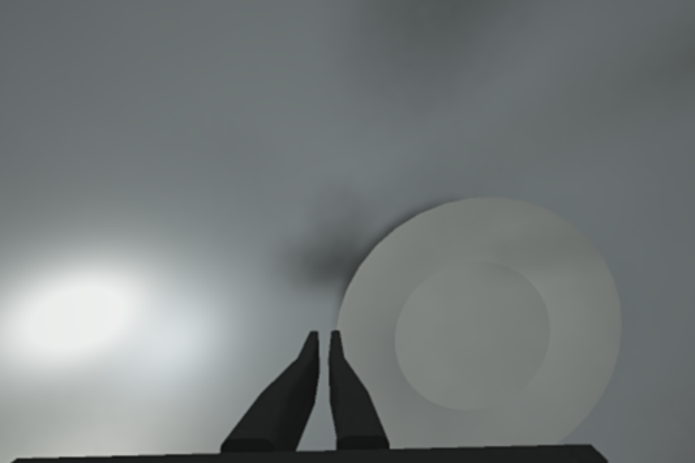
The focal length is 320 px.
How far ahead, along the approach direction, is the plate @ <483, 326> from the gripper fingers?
The plate @ <483, 326>: 7.9 cm.
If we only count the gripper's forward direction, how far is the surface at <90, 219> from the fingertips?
Approx. 8.0 cm.
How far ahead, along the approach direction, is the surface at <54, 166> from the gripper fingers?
The surface at <54, 166>: 8.0 cm.
